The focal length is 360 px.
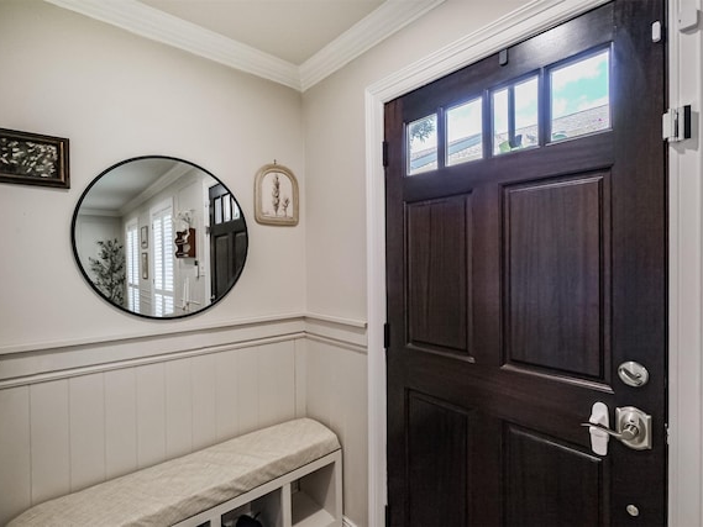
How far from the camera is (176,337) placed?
168 centimetres

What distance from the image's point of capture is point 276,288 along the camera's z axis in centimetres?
204

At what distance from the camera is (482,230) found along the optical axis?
1301mm

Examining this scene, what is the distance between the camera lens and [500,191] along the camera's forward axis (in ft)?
4.10

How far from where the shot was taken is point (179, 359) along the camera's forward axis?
1694 millimetres

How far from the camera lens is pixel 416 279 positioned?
5.02 feet

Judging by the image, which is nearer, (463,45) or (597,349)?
(597,349)

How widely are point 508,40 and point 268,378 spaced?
186 cm

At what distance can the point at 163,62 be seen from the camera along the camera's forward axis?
1652 millimetres

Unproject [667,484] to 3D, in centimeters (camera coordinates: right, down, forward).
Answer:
(79, 56, 94)

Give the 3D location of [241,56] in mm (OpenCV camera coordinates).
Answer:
(-575, -1079, 1860)

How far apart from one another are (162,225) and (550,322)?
164cm

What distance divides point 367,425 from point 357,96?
62.6 inches

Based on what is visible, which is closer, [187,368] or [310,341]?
[187,368]

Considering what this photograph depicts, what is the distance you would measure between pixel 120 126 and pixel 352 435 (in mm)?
1799

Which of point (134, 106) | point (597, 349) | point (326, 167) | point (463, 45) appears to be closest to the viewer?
point (597, 349)

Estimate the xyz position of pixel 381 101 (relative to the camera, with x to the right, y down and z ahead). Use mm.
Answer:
(132, -736, 1648)

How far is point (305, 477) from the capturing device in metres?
2.06

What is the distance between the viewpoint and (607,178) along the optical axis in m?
1.03

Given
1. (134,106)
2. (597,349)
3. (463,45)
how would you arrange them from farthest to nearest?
(134,106), (463,45), (597,349)

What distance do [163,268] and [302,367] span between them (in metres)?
0.95

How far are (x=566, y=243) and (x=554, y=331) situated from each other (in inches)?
10.7

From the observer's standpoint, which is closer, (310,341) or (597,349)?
(597,349)
